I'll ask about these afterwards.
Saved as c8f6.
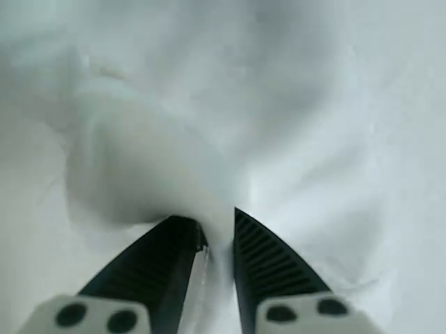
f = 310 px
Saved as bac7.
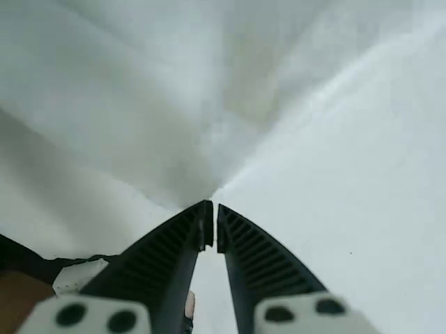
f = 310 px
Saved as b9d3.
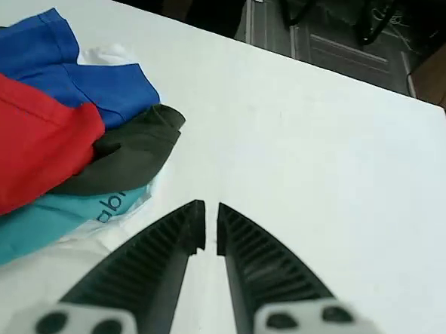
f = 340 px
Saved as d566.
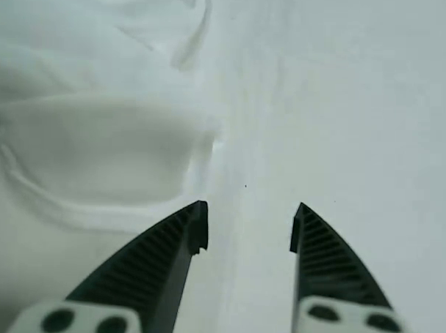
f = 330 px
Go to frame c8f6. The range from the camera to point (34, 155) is 14.8 centimetres.
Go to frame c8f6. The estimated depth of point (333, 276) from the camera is 17.4 centimetres.
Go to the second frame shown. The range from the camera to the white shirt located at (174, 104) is 14.8 centimetres.
